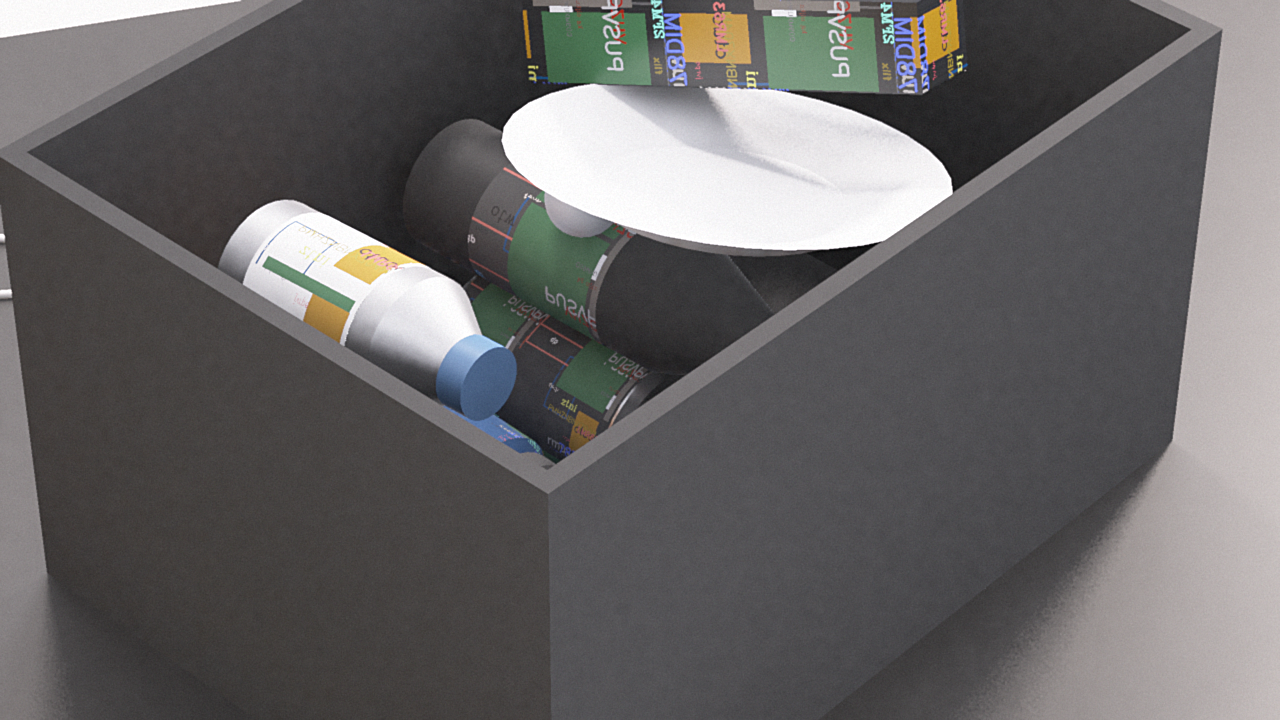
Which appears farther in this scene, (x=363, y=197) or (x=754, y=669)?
(x=363, y=197)

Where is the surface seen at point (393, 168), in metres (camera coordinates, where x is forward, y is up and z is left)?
(1.639, 0.084, 0.108)

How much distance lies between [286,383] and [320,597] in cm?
10.1

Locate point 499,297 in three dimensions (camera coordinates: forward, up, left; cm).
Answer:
(162.3, 2.7, 6.1)

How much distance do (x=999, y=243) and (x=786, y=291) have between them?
29.0 centimetres

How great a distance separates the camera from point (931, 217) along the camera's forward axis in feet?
4.682

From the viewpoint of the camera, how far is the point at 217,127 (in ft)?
5.044

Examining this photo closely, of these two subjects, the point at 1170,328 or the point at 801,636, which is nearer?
the point at 801,636

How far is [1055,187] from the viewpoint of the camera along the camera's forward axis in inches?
58.30

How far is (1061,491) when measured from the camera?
5.264 feet

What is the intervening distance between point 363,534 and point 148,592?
175 millimetres

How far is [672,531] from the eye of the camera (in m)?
1.374

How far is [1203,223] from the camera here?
5.889ft

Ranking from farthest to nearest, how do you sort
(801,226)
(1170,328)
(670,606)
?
(1170,328) > (801,226) > (670,606)

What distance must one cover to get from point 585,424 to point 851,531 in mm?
155

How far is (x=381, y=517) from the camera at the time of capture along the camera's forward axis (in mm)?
1383

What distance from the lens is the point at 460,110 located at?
1.657 m
